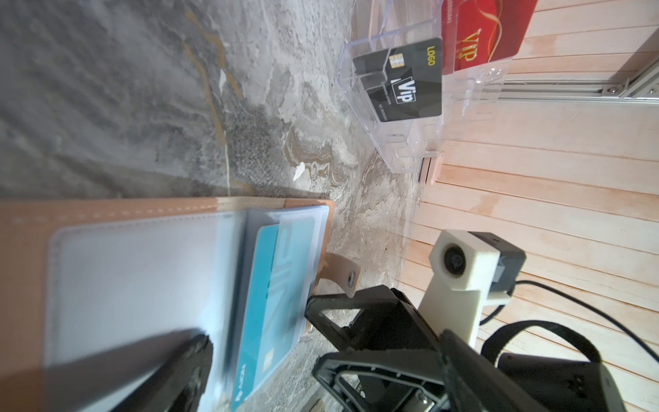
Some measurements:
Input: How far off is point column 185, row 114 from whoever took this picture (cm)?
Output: Close to 7.7 centimeters.
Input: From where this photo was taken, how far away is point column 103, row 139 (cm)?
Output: Close to 6.1 centimeters.
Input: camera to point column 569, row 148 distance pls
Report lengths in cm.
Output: That's 57.9 centimeters.
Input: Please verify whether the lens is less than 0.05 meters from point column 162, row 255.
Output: no
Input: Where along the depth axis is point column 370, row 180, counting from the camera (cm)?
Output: 24.8 centimeters.
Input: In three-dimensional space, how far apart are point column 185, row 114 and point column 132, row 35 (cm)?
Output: I get 2.1 centimeters.
